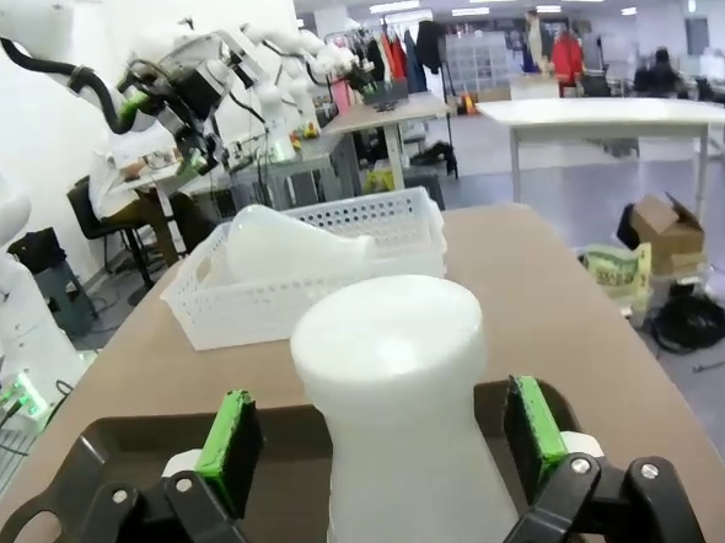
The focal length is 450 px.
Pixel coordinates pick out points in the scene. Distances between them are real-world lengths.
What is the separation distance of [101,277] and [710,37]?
7537 millimetres

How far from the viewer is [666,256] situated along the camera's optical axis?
4.877 feet

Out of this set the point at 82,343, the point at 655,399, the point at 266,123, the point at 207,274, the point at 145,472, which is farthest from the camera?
the point at 82,343

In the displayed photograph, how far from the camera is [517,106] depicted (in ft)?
5.582

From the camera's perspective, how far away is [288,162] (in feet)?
6.846

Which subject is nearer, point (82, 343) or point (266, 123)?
point (266, 123)

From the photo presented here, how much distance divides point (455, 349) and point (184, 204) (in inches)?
100.17

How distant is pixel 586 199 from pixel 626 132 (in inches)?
67.44

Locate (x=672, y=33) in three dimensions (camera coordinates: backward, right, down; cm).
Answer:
(-459.9, 438.9, -348.2)

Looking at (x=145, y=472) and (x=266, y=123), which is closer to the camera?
(x=145, y=472)

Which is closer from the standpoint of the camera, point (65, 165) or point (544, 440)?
point (544, 440)

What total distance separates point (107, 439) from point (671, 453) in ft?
1.430

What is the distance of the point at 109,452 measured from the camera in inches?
12.52

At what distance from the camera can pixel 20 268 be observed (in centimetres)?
57.2

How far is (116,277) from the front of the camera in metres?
3.219

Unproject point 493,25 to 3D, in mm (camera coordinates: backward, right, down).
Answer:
(-5326, 1774, -3423)

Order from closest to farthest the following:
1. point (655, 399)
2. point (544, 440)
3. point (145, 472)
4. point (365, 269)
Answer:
1. point (544, 440)
2. point (655, 399)
3. point (145, 472)
4. point (365, 269)

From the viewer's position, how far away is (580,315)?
38.0cm

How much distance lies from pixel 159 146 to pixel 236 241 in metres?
2.000

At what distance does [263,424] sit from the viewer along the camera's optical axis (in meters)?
0.306

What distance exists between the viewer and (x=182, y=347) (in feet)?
1.545

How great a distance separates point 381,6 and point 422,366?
6512 millimetres

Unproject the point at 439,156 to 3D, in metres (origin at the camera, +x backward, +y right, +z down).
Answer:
(-3.864, 0.682, -1.032)
